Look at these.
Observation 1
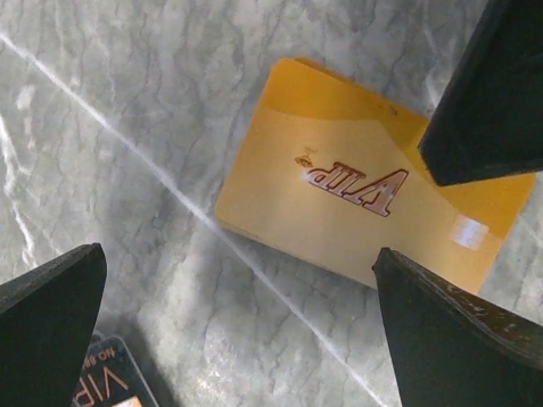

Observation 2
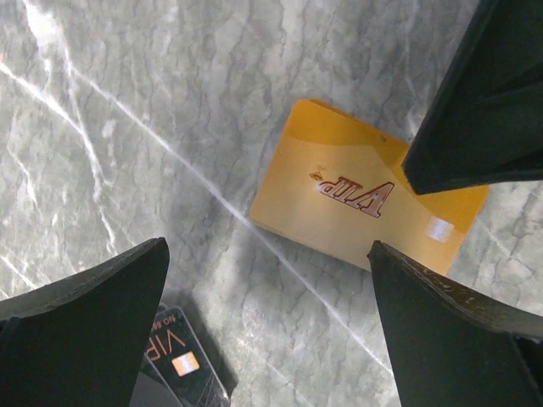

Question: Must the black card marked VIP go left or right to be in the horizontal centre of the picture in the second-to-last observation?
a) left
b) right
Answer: b

